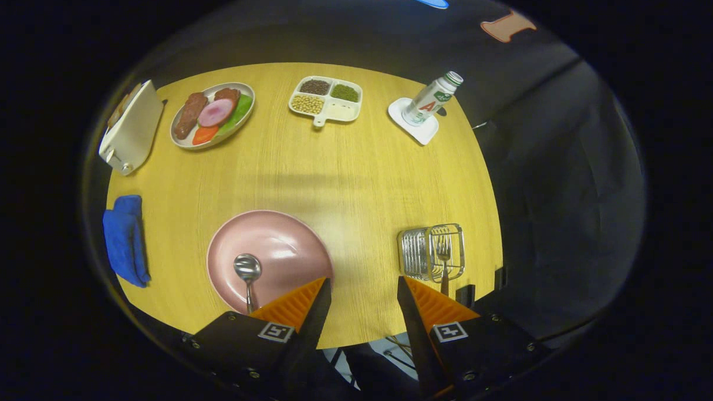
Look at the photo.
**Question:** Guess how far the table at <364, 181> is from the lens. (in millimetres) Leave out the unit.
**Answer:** 372

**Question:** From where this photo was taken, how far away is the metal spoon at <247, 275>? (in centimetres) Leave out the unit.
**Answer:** 23.7

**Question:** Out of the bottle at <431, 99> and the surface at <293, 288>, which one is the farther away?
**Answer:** bottle at <431, 99>

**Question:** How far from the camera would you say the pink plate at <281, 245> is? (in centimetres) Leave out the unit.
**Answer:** 28.0

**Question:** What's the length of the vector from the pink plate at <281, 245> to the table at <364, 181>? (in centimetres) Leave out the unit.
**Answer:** 20.4

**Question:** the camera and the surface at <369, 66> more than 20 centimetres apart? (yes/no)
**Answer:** yes

